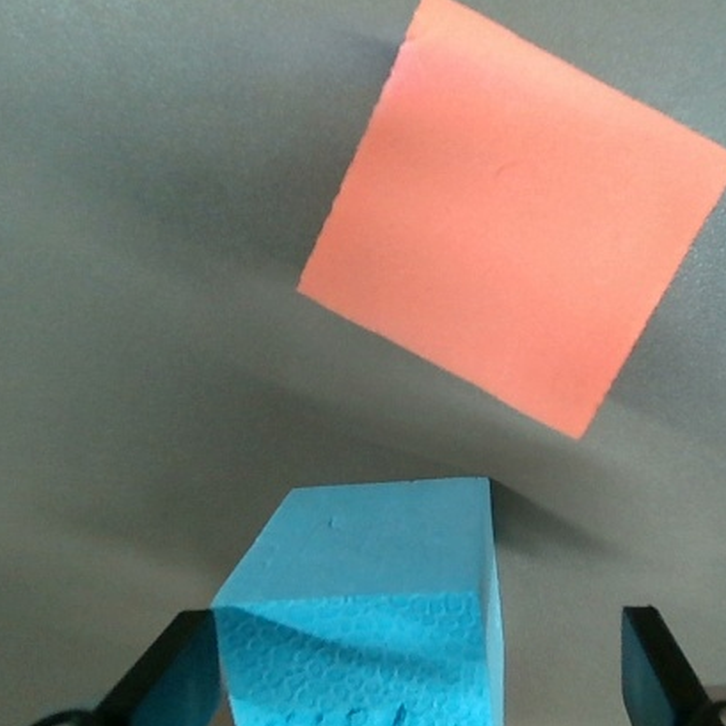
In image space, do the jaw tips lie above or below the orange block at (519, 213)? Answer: The jaw tips appear below the orange block at (519, 213) in the shot.
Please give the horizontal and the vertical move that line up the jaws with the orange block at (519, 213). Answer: Lining the jaws up with the orange block at (519, 213) requires a translation of 0.020 m right and 0.091 m up.
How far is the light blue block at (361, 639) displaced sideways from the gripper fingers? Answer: To be in line with the light blue block at (361, 639), the fingertips should slide 0.010 m left.
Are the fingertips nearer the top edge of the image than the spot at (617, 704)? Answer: Yes.
